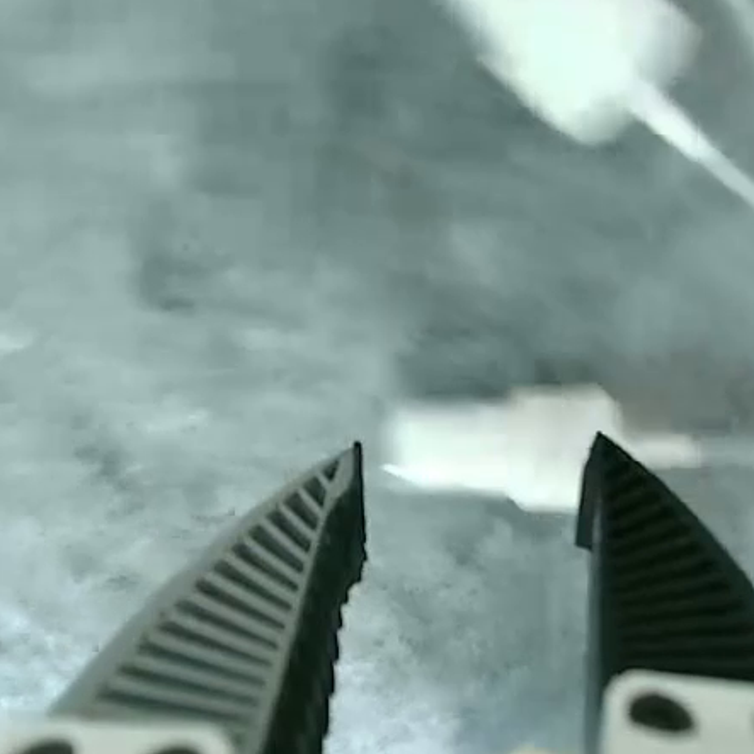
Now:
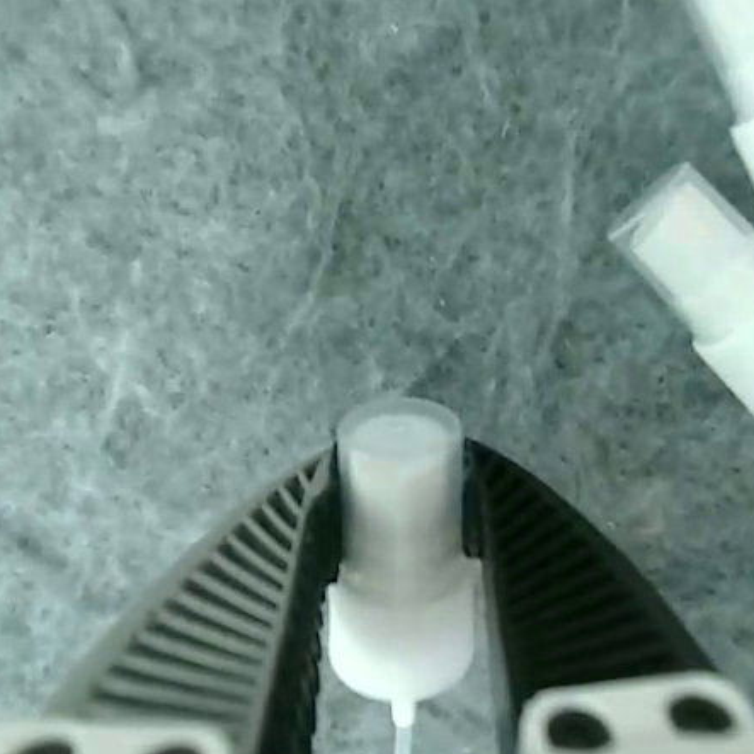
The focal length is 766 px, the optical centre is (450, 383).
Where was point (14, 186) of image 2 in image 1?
out of view
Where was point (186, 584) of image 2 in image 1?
on the gripper
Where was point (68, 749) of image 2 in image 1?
on the gripper
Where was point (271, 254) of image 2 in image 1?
out of view
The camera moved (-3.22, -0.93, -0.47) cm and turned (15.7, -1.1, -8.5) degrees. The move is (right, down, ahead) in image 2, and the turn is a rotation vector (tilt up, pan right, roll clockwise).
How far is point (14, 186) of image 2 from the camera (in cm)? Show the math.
Same point in image 1: out of view, so can't triangulate
Depth ~ 14.1 cm
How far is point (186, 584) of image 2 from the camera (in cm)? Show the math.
Same point in image 1: it moves with the camera, so can't triangulate
Depth ~ 9.5 cm
